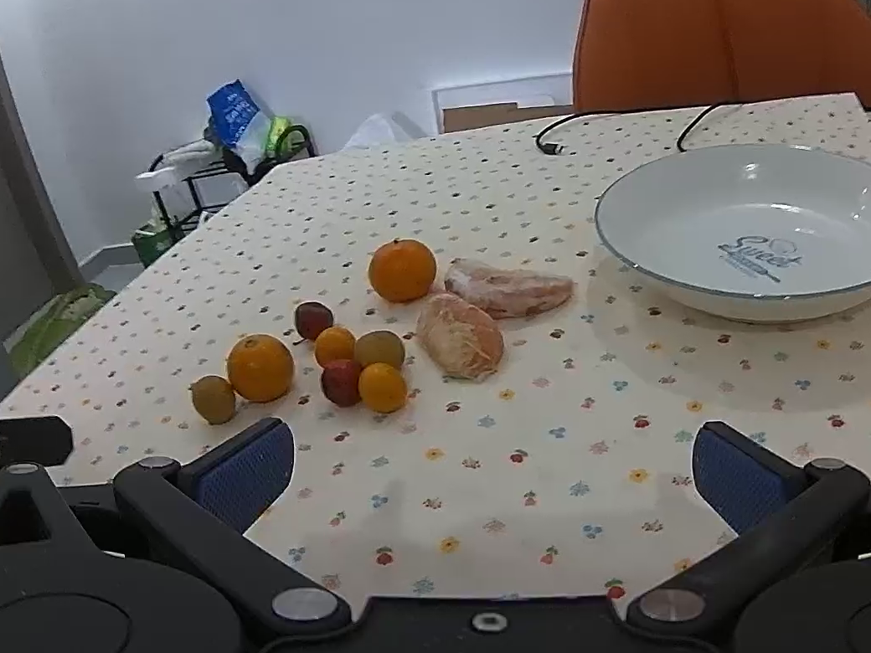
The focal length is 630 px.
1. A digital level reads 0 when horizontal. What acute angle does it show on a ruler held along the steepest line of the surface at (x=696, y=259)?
2 deg
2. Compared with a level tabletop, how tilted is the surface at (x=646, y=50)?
65 deg
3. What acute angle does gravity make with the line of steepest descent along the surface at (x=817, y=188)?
52 deg
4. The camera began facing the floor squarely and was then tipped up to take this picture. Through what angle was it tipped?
57 deg
